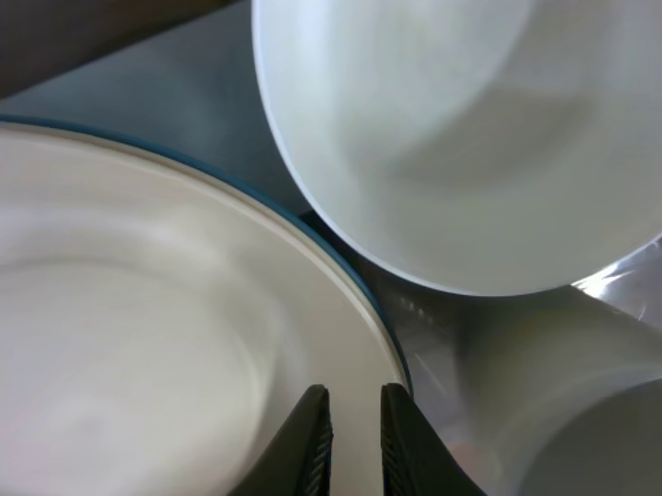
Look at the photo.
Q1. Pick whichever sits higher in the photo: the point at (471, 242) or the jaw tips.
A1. The point at (471, 242).

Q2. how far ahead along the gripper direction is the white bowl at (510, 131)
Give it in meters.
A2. ~0.073 metres.

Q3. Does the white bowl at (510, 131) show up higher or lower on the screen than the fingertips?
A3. Higher.

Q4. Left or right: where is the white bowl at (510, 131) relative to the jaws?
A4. Right.

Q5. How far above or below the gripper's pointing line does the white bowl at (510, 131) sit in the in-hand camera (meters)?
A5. 0.043 metres up.

